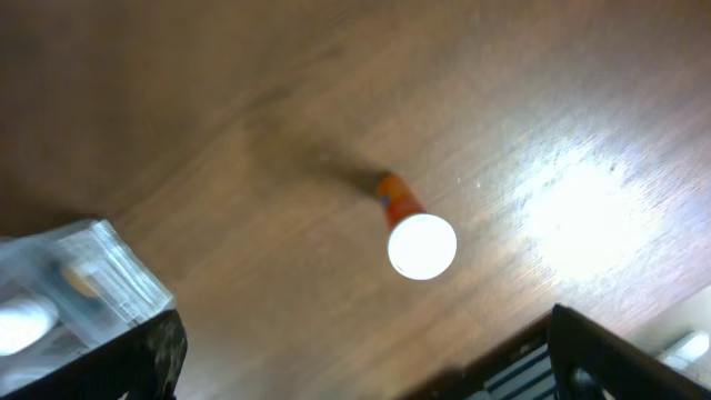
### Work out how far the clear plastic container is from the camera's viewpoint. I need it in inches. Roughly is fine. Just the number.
11

